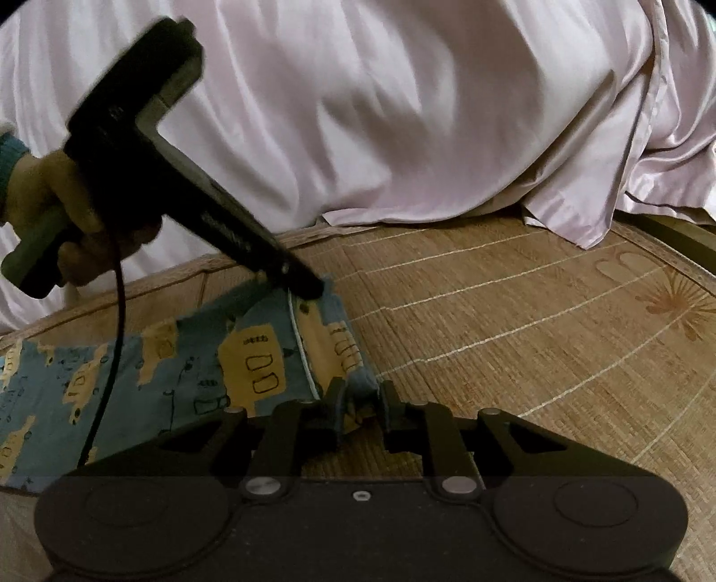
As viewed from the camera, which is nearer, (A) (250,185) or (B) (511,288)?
(B) (511,288)

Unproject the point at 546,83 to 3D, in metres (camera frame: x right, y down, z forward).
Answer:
(0.156, -0.188, 0.200)

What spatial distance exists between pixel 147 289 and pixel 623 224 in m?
0.594

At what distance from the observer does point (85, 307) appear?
35.4 centimetres

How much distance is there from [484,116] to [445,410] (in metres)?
0.289

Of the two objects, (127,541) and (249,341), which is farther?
(249,341)

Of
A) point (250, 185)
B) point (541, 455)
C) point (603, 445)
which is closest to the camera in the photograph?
point (541, 455)

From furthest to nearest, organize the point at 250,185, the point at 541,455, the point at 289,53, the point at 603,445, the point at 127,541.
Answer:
the point at 250,185, the point at 289,53, the point at 603,445, the point at 541,455, the point at 127,541

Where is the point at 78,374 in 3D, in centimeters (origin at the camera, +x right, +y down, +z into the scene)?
(-25.4, 5.9, 22.1)

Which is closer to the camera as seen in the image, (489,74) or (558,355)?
(558,355)

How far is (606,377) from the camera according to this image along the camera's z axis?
0.509 ft

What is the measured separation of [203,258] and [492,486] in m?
0.430

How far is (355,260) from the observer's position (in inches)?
13.02

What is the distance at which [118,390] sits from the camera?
0.199 metres

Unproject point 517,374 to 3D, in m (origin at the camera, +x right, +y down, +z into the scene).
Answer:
(0.091, 0.037, 0.175)

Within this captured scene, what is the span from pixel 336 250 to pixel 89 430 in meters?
0.289

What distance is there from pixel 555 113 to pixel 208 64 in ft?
1.217

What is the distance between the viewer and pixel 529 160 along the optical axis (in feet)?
0.880

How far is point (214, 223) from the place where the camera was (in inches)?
5.45

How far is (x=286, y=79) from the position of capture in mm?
301

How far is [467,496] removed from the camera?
2.00 inches

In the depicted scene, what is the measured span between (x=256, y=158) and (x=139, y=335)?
0.244m

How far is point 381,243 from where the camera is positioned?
355mm
